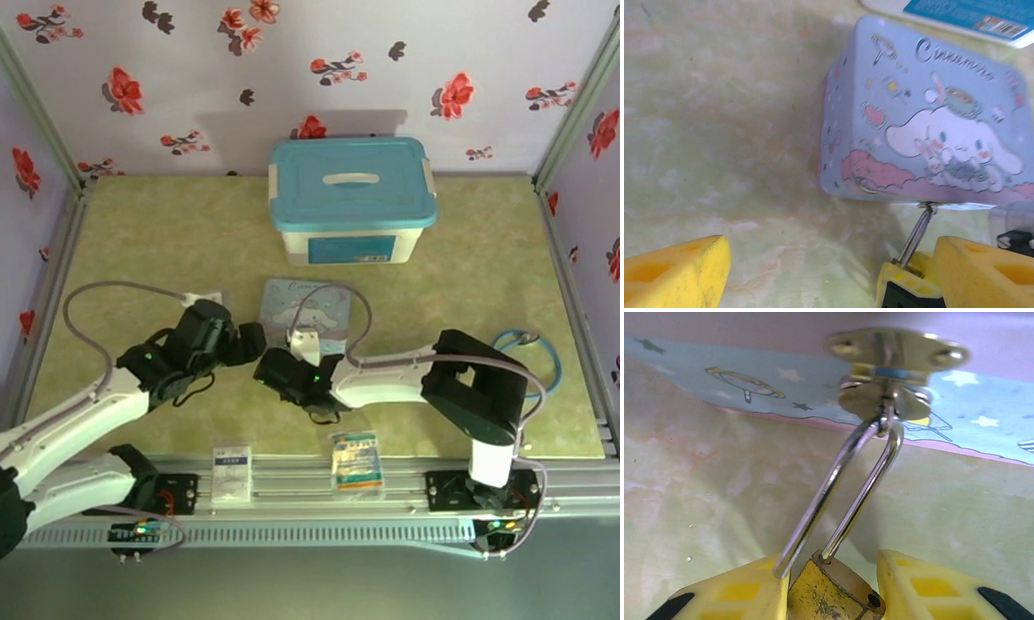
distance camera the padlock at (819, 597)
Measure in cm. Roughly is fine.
8 cm
